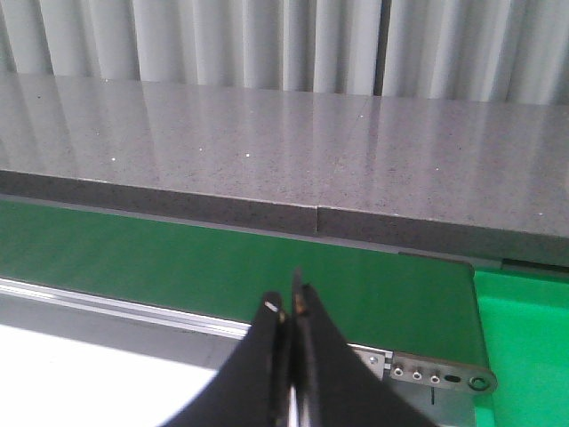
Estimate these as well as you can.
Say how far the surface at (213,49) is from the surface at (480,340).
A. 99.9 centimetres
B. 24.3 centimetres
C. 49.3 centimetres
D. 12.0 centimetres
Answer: A
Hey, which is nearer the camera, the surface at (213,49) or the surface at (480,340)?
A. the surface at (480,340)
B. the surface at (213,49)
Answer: A
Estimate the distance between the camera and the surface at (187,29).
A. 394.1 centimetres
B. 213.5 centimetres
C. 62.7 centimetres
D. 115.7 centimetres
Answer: D
